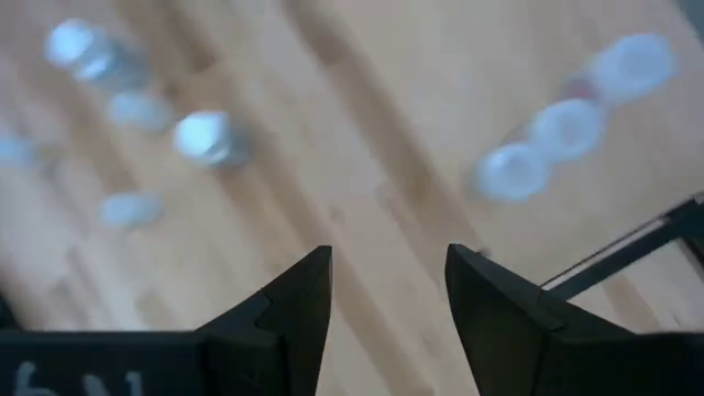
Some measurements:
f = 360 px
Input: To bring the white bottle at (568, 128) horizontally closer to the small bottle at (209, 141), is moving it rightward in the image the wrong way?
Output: Yes
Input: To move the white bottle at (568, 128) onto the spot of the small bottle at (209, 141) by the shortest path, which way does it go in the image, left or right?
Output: Left
